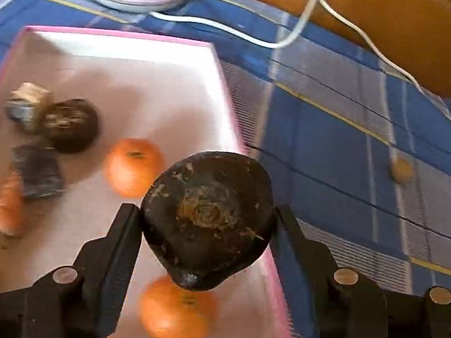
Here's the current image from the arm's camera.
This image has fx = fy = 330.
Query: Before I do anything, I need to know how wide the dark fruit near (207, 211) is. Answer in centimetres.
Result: 5 centimetres
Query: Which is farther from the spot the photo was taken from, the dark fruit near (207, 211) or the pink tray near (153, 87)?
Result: the pink tray
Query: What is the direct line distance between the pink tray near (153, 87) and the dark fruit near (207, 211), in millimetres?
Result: 208 millimetres
